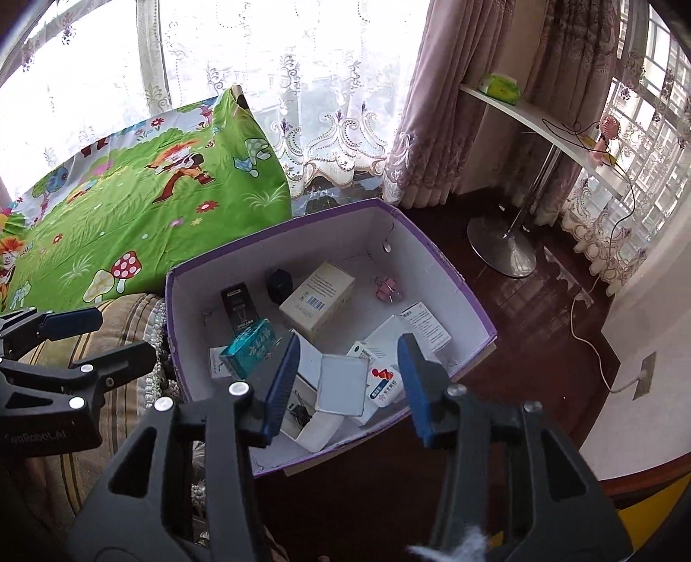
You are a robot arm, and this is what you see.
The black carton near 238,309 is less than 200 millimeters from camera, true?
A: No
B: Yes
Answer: A
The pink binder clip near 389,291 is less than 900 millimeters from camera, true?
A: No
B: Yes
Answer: B
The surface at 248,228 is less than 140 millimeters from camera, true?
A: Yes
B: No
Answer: B
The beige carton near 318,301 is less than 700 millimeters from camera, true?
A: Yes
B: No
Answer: A
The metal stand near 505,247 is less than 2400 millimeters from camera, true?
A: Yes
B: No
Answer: A
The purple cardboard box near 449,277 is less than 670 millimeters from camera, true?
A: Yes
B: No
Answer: A
